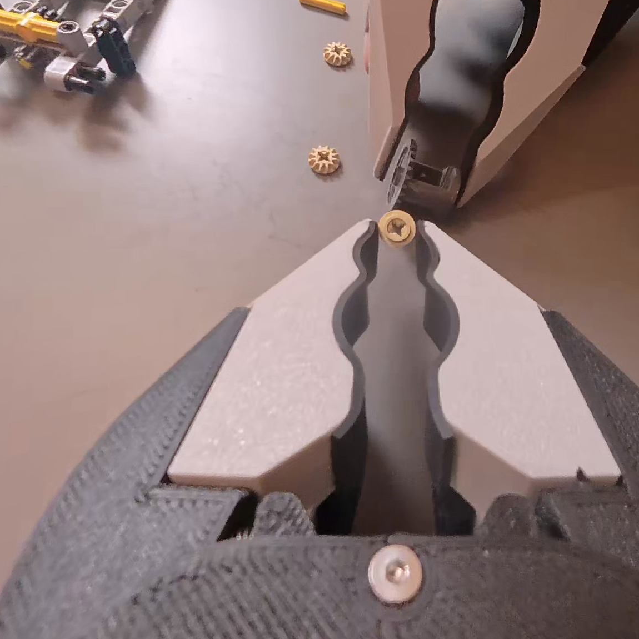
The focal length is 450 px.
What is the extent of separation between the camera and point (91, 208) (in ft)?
0.603

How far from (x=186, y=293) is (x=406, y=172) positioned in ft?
0.299

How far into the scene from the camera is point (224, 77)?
198mm

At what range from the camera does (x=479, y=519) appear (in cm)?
8.5

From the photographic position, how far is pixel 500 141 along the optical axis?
142 millimetres

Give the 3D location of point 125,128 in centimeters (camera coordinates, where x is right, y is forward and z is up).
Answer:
(-7.8, 19.4, 8.0)

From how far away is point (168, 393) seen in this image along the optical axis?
3.30 inches

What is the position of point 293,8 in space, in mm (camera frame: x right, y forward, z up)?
(-13, 209, 153)

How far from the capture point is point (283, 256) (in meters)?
0.173

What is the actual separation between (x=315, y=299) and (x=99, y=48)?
16.1cm

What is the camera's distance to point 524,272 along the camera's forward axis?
6.48 inches

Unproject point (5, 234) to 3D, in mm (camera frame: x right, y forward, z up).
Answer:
(-111, 183, 33)

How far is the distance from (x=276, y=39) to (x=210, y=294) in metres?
0.127

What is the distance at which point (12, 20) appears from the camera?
180 mm

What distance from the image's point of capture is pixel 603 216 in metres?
0.168

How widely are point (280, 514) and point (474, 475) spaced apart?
2.9 cm
